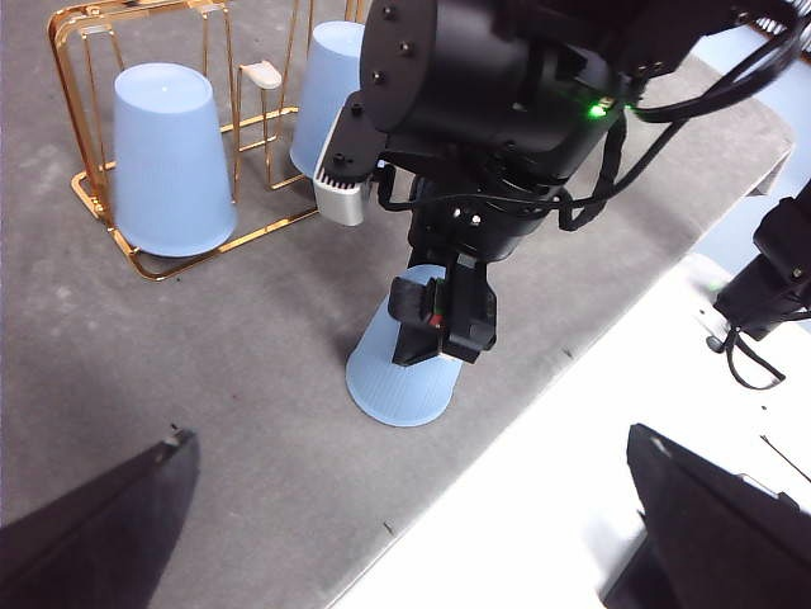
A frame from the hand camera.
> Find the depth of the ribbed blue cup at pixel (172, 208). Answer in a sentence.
In this image, the depth of the ribbed blue cup at pixel (172, 208) is roughly 38.4 cm.
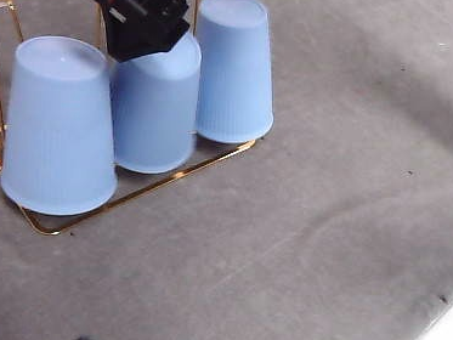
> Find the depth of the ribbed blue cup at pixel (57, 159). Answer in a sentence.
In this image, the depth of the ribbed blue cup at pixel (57, 159) is roughly 38.4 cm.
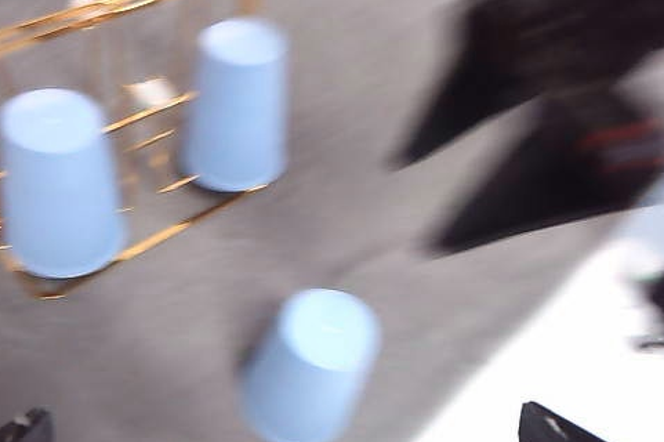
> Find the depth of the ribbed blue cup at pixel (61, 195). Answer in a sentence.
In this image, the depth of the ribbed blue cup at pixel (61, 195) is roughly 38.7 cm.
